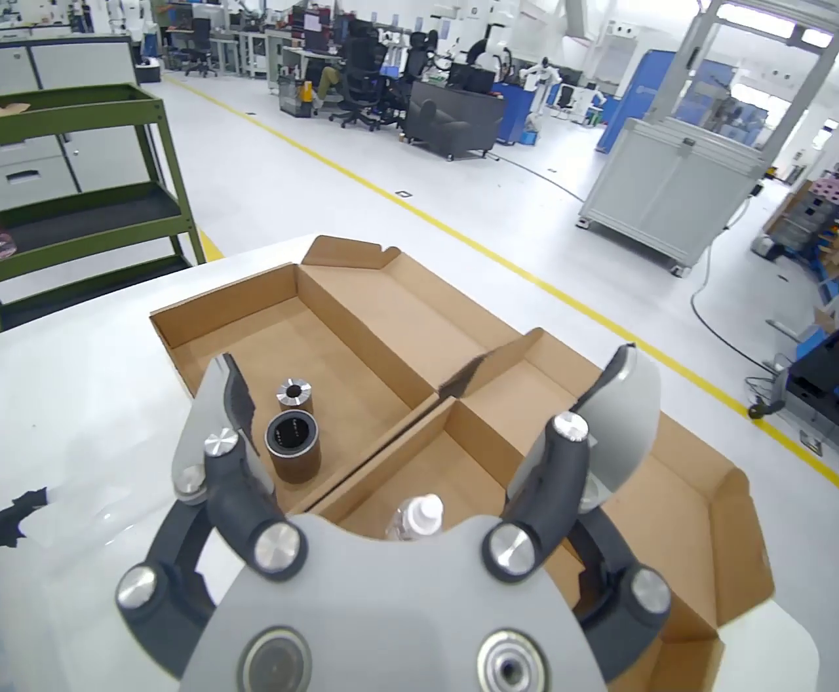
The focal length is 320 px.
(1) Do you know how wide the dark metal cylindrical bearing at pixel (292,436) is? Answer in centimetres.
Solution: 4.8
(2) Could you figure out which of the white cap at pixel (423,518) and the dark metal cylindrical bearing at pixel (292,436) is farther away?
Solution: dark metal cylindrical bearing
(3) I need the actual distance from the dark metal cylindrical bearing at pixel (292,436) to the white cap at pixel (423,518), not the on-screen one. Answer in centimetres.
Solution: 16.7
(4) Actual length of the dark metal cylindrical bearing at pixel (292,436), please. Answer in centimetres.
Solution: 7.8
